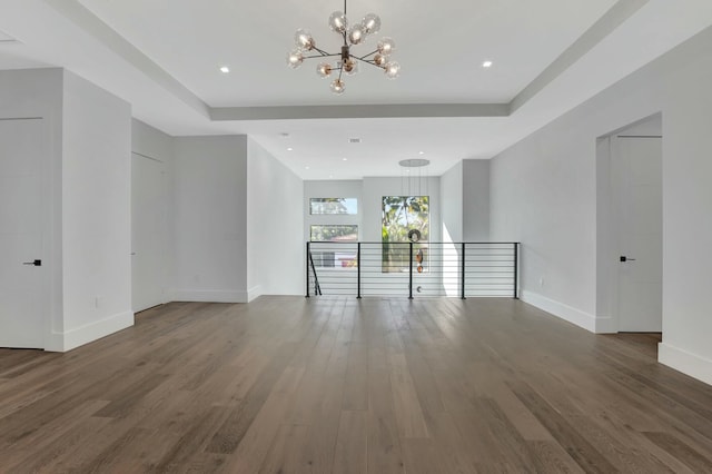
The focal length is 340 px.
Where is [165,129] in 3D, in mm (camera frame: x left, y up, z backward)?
(2972, 1672, -5223)

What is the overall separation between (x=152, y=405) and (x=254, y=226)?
12.9 feet

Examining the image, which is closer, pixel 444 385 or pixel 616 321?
pixel 444 385

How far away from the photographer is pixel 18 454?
1723 mm

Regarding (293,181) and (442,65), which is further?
(293,181)

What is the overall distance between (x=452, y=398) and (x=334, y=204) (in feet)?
30.1

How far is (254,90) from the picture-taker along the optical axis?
4.18 metres

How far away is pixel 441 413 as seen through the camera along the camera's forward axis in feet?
6.95

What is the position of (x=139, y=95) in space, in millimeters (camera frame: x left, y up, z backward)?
(2511, 1646, -3891)

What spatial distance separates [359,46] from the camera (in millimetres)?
3188

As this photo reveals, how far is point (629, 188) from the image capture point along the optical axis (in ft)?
12.6

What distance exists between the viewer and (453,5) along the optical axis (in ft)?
8.56

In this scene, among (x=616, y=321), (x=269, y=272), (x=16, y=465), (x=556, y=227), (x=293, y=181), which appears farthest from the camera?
(x=293, y=181)

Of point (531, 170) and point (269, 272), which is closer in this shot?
point (531, 170)

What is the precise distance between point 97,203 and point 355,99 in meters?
3.24

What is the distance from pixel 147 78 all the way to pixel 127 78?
20 cm

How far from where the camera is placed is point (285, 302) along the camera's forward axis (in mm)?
5531

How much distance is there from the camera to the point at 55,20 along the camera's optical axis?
2.49 meters

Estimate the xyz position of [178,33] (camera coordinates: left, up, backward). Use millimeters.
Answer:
(1587, 1815, -2998)

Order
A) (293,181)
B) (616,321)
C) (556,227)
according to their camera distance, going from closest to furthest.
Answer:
(616,321) → (556,227) → (293,181)

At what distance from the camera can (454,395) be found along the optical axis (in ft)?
7.73

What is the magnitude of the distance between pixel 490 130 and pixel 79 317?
5.80 m

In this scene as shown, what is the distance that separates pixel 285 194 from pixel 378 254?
344cm
